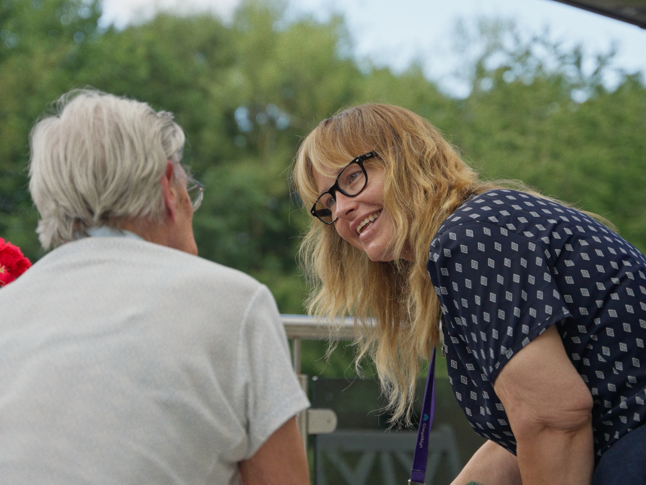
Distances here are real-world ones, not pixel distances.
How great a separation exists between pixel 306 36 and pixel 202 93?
426cm

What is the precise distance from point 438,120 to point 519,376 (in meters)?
21.1

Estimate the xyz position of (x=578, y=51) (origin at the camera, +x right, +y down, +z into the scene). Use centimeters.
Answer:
(695, -518, 2081)

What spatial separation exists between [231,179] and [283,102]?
179 inches

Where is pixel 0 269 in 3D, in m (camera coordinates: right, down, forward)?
(-0.95, 0.08, 2.19)

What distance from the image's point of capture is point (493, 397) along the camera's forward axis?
1.73m

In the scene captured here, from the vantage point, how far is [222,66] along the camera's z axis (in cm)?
2652

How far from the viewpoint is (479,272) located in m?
1.56

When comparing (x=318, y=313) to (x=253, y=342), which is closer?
(x=253, y=342)

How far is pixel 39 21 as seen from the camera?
22.6 m

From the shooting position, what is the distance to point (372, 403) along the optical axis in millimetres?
2809

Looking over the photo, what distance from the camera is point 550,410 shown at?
152cm

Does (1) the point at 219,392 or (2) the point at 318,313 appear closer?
(1) the point at 219,392

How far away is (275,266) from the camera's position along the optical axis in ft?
73.2

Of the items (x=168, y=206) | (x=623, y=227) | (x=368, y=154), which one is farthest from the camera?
(x=623, y=227)

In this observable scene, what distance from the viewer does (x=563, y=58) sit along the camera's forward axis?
2111 cm

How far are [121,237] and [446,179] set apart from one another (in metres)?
0.95

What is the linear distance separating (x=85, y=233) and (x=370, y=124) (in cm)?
99

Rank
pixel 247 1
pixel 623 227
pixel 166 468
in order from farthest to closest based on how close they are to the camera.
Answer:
pixel 247 1, pixel 623 227, pixel 166 468

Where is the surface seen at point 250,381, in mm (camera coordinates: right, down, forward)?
(-124, 237, 1290)

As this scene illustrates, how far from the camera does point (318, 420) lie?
2.84m

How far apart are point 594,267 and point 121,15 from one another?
26.0 metres

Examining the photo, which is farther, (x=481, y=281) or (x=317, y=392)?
(x=317, y=392)
